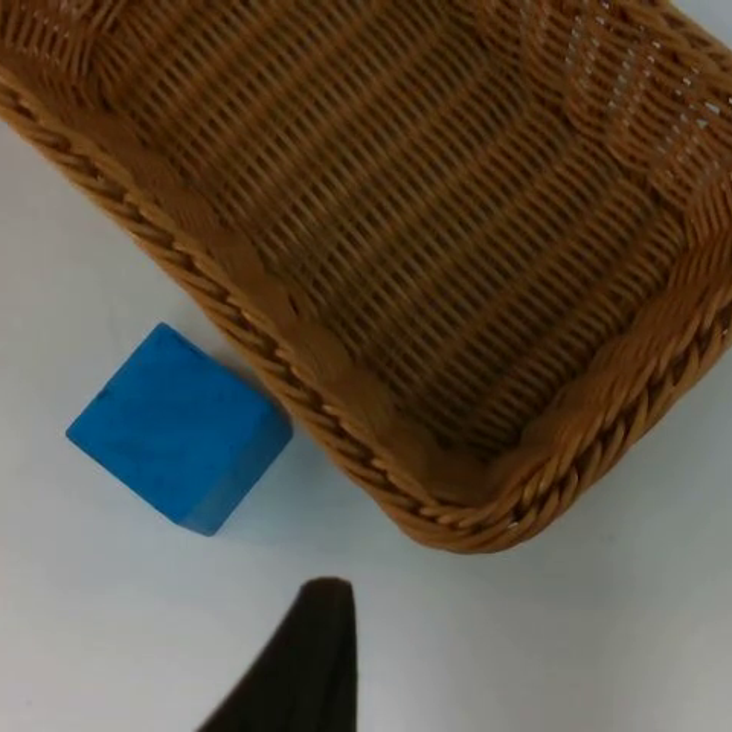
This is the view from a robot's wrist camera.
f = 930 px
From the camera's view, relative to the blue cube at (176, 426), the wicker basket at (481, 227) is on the right.
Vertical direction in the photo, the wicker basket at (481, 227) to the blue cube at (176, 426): down.
